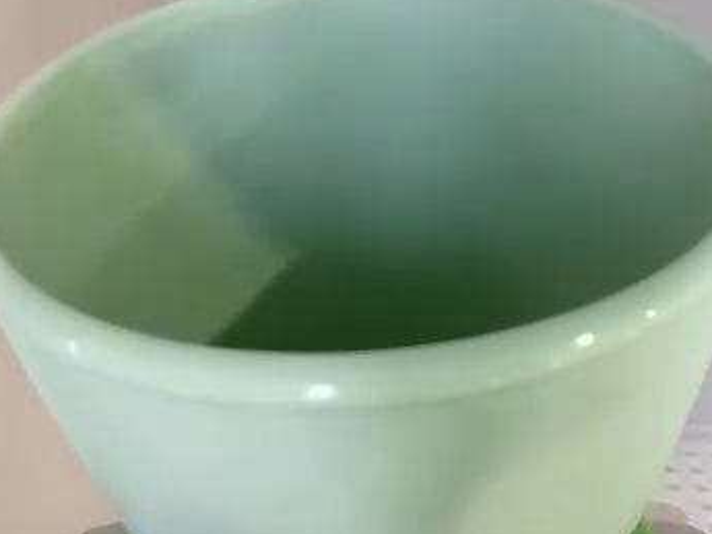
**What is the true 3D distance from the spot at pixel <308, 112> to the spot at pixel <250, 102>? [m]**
0.010

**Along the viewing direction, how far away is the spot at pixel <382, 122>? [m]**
0.125

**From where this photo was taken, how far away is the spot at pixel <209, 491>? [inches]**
2.5

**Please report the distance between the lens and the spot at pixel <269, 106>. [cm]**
12.1

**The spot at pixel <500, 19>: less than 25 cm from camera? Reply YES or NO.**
YES

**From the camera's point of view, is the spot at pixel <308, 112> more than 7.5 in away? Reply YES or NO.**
NO

